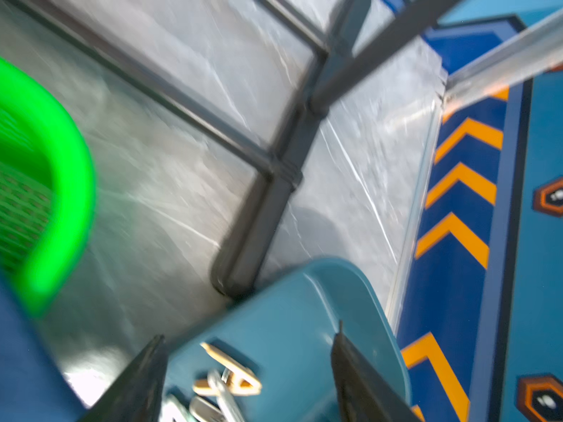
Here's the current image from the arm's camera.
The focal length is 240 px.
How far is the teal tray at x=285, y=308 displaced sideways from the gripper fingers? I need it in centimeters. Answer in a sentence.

The left-right offset of the teal tray at x=285, y=308 with respect to the end effector is 3.5 cm to the right.

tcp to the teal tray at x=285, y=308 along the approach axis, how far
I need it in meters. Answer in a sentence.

For the fingertips to be even with the teal tray at x=285, y=308, the arm must advance 0.118 m.

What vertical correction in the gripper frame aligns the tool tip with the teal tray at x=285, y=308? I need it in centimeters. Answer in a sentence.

In the gripper's own frame, the vertical correction needed to align with the teal tray at x=285, y=308 is 10.9 cm down.

